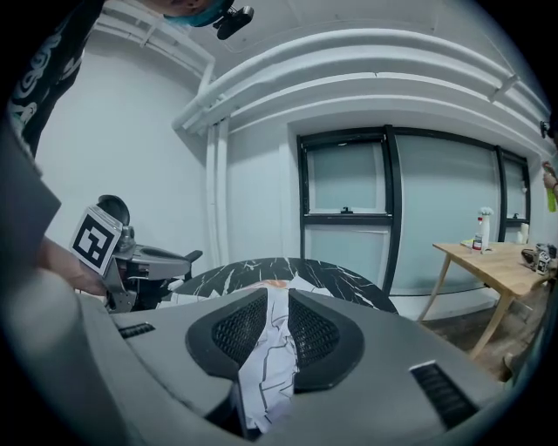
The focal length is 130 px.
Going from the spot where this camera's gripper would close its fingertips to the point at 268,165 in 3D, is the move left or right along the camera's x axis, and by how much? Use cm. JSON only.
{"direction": "left", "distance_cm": 9.3}

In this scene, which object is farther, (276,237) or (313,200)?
(313,200)

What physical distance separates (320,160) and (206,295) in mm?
1395

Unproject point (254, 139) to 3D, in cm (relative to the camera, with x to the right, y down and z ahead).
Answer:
(-24.6, -81.0, 116.0)

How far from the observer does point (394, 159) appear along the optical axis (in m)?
0.862

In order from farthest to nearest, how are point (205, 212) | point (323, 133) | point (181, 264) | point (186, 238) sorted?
point (205, 212), point (186, 238), point (323, 133), point (181, 264)

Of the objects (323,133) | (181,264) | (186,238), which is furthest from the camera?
(186,238)

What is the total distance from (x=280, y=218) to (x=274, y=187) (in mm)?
274

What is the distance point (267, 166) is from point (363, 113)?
93.6 cm

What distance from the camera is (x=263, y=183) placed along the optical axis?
3.842 feet

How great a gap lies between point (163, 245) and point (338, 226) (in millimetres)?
1720

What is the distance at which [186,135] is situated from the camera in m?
1.147

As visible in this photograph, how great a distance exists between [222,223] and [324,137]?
1.305m

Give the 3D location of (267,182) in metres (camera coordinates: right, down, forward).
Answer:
(-0.108, -0.357, 1.154)

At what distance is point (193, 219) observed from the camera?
1332 mm

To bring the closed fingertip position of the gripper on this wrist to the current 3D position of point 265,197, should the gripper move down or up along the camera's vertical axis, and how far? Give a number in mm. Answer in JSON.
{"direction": "up", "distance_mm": 279}

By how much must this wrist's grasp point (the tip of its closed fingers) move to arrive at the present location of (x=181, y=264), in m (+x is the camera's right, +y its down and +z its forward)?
(-0.143, 0.012, 0.065)

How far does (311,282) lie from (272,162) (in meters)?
1.007

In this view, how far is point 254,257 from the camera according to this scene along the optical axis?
51.98 inches

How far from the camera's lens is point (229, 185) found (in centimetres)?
135.5

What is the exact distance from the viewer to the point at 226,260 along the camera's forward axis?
1.242 m

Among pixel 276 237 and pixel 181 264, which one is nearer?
pixel 181 264

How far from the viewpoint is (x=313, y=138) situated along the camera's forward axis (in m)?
1.182

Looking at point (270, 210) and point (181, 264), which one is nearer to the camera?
point (181, 264)

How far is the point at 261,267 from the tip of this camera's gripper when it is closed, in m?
0.587

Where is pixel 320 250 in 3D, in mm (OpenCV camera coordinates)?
(435, 300, 1341)

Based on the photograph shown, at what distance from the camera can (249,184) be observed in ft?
4.062
